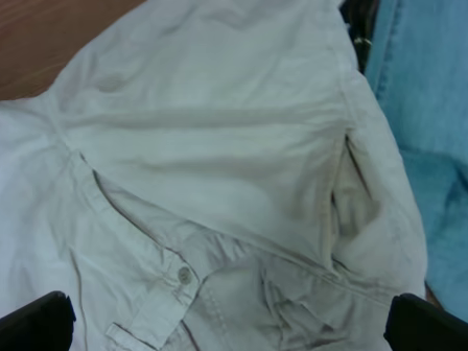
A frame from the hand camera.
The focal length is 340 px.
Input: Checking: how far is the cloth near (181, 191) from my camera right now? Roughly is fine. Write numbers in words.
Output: thirty-six centimetres
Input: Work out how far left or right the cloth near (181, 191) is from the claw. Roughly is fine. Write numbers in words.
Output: left by five centimetres
